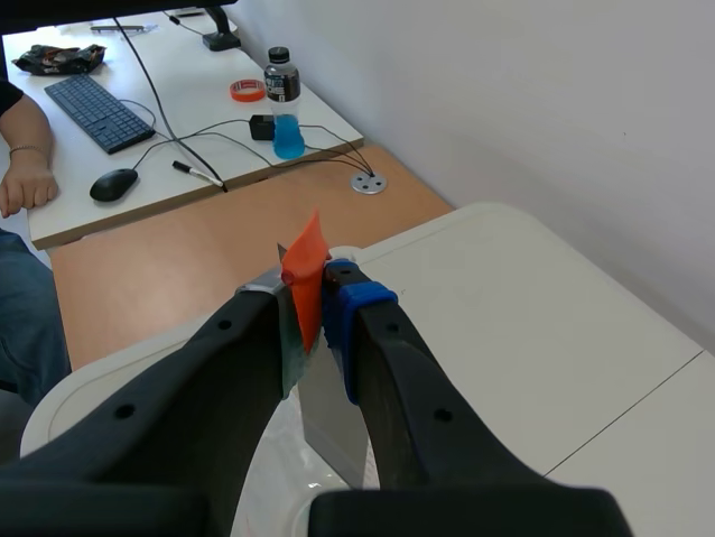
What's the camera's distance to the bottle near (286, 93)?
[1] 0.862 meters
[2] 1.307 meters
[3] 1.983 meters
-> 1
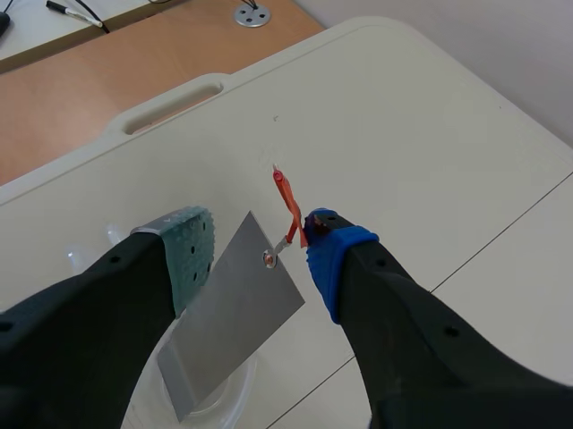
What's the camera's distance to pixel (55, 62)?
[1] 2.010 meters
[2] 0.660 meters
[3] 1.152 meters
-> 2
